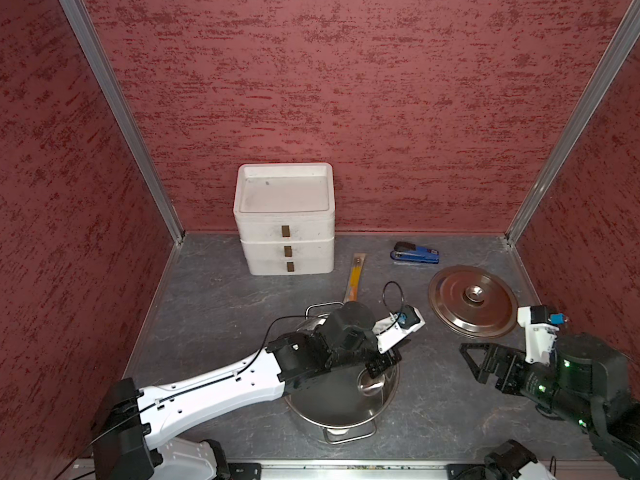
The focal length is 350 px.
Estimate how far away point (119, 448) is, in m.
0.389
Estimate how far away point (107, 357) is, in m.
0.889
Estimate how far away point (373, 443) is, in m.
0.807
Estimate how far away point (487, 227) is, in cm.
125.7
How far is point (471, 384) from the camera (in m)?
0.897
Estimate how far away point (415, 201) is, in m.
1.167
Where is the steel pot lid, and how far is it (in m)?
(474, 302), 1.038 m
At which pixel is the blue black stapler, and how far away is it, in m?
(409, 252), 1.149 m
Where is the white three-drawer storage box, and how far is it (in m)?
(284, 214), 0.931 m
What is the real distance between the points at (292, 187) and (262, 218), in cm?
15.4
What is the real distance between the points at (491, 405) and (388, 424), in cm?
26.1
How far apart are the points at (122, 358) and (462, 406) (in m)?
0.902
